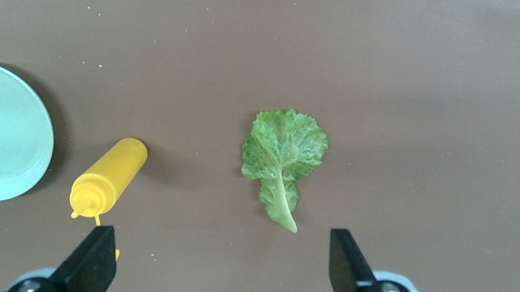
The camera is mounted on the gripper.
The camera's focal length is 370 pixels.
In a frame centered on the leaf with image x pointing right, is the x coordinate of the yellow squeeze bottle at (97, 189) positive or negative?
negative

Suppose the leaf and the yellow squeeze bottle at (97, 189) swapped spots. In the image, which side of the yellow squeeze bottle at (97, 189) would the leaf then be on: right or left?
left

